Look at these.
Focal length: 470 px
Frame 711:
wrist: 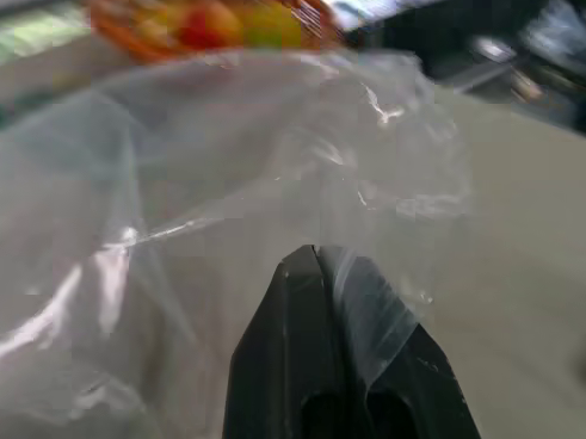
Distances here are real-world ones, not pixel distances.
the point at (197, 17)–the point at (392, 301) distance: 419 mm
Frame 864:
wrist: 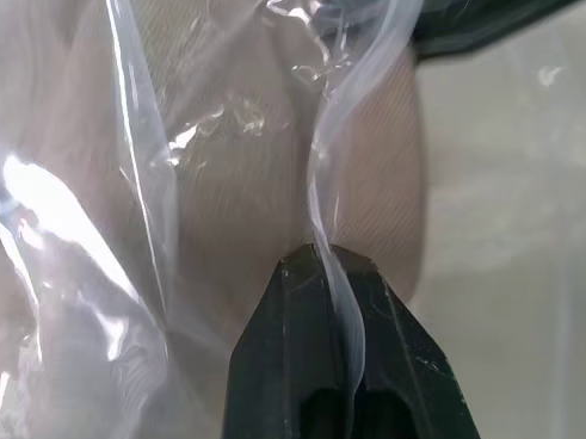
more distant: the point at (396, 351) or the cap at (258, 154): the cap at (258, 154)
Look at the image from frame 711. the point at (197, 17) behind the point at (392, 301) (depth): 357 mm
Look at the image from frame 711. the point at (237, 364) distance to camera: 64 mm
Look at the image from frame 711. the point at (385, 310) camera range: 70 mm
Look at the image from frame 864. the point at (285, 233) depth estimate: 95 mm
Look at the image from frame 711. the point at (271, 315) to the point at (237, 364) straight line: 10 mm
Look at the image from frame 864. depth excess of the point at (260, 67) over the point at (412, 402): 42 mm
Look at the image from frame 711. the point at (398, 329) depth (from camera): 67 mm
